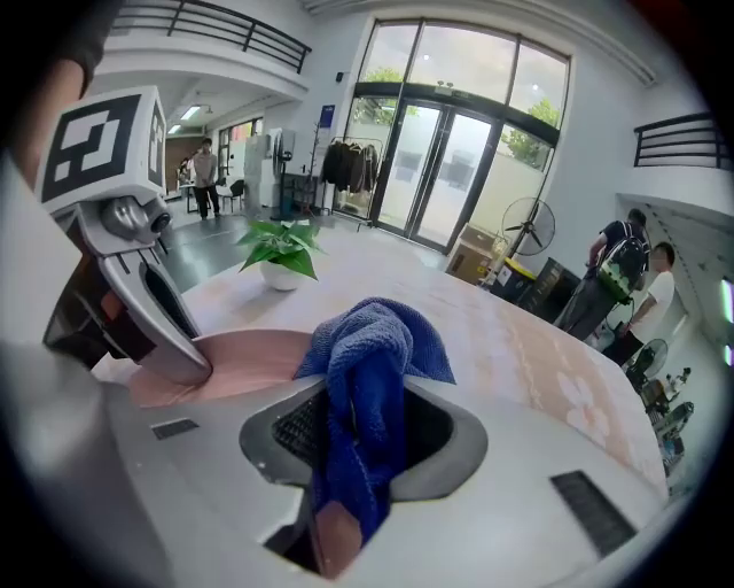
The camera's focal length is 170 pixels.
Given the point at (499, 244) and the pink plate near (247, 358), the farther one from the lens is the point at (499, 244).
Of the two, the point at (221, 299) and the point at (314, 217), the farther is the point at (314, 217).
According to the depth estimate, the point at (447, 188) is 248 cm from the camera.
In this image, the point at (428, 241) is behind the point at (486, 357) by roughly 280 cm.
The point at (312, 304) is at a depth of 21 cm.
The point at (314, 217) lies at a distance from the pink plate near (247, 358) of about 342 cm.
